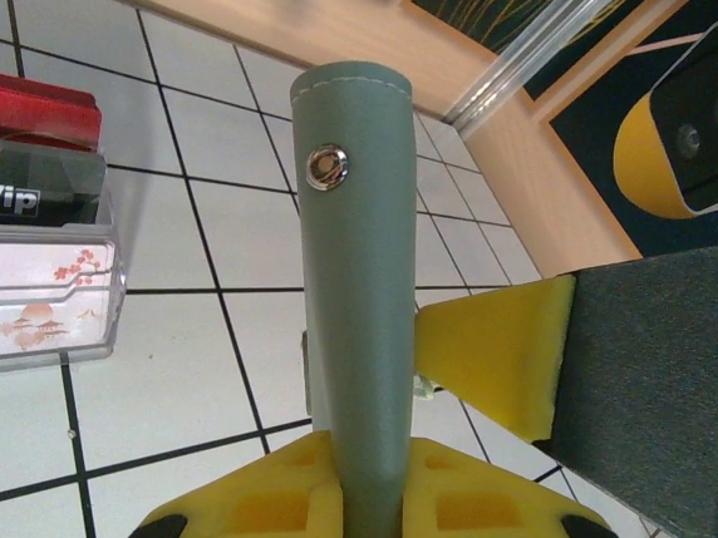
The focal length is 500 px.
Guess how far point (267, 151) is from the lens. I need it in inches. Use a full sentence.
From the lens, point (267, 151) is about 18.0 inches away.
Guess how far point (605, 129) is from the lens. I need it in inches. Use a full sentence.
From the lens, point (605, 129) is about 27.3 inches away.
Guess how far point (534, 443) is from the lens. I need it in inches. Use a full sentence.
From the lens, point (534, 443) is about 3.7 inches away.
